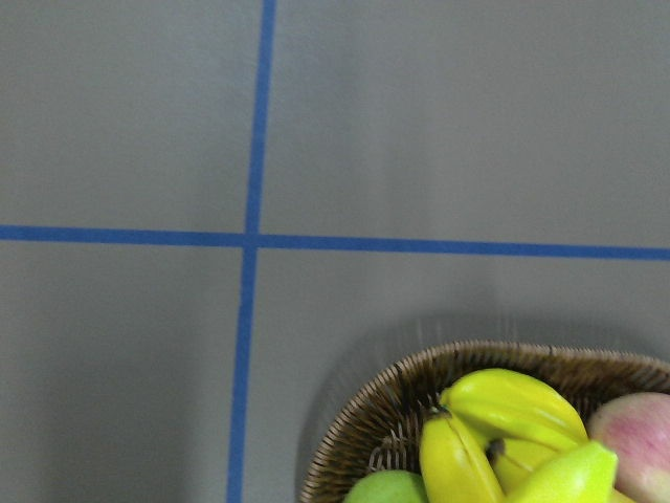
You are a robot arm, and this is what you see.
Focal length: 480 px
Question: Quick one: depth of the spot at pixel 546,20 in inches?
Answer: 15.3

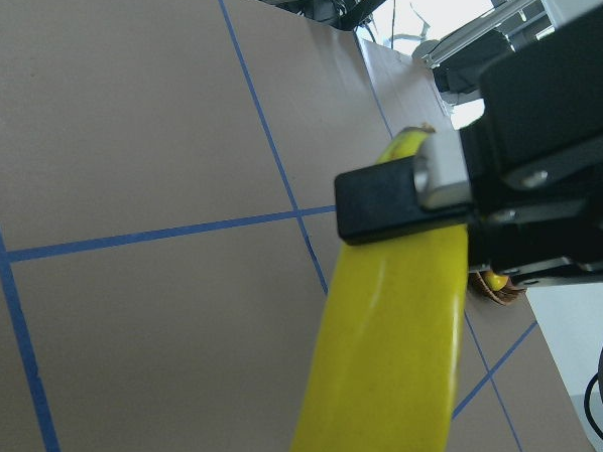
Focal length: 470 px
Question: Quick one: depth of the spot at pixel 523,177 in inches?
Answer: 4.1

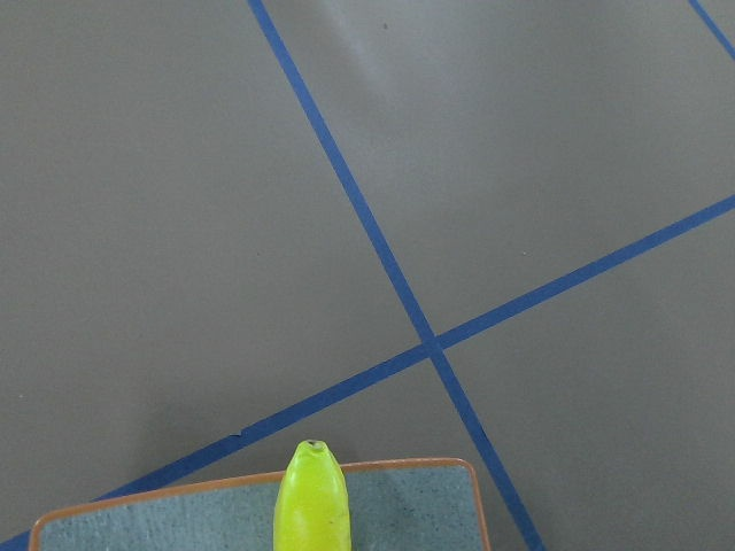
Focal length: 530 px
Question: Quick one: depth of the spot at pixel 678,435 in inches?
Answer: 14.4

